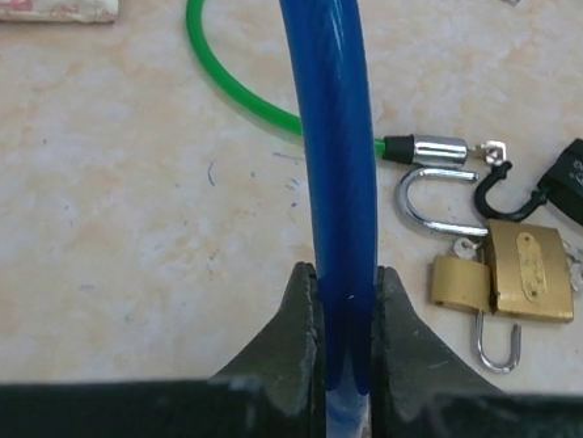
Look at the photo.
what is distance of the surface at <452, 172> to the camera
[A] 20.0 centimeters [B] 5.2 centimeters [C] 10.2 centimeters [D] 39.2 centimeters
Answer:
D
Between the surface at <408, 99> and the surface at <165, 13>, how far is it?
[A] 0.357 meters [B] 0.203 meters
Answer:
B
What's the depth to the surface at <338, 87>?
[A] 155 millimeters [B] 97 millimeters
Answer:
B
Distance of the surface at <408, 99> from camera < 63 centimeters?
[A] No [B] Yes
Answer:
B
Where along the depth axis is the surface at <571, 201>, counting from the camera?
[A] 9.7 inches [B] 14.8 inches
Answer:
B
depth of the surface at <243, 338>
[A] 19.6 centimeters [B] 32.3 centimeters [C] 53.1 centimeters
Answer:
B
